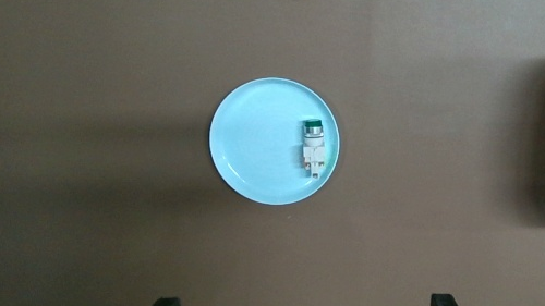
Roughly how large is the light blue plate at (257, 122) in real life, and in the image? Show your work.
True size: about 18.4 cm
Edges: (228, 95), (320, 186)
Size in pixels = sqrt((320 - 228)^2 + (186 - 95)^2) = 129 px
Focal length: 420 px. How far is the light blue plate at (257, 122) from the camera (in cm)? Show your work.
Depth = focal length * true size / size in pixels = 420 * 18.4 / 129 = 59.9 cm
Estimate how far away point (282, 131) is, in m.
0.61
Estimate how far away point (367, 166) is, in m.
0.62
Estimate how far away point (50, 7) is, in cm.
57.6
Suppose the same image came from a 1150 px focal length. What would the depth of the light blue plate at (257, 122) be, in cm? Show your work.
Depth = focal length * true size / size in pixels = 1150 * 18.4 / 129 = 164.0 cm
